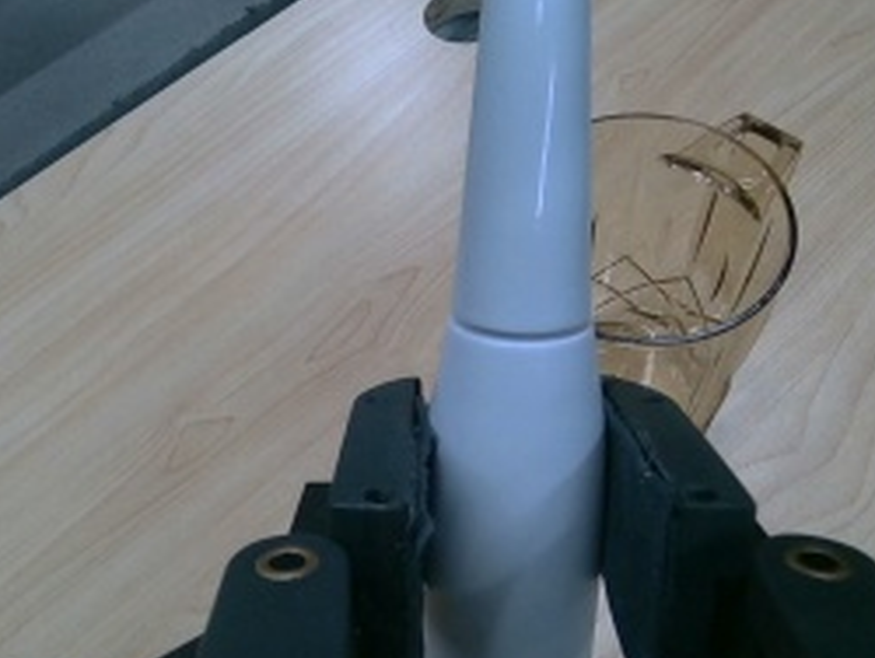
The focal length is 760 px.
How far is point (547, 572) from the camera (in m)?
0.094
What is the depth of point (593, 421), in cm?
9.1
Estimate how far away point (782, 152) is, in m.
0.223
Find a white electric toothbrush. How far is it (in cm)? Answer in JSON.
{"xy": [516, 407], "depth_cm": 8.7}
